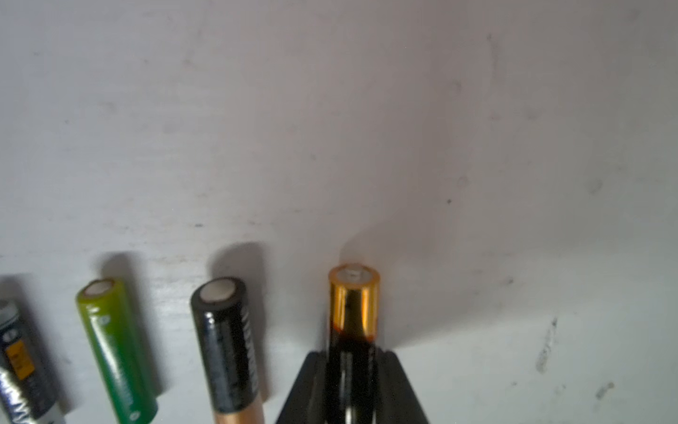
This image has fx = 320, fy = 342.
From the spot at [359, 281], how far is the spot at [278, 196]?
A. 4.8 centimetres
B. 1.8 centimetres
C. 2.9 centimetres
C
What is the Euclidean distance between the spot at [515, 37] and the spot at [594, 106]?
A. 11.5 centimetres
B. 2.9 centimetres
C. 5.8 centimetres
B
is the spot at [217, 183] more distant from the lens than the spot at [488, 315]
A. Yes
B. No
B
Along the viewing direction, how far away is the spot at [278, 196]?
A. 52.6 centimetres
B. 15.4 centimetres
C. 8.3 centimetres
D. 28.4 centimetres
C
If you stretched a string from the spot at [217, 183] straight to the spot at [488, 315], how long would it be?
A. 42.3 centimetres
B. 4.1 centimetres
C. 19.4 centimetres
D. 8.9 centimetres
D
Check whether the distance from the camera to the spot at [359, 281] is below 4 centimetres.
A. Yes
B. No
B
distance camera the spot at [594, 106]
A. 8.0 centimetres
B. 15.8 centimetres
A
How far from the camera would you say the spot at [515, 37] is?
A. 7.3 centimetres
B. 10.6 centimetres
A
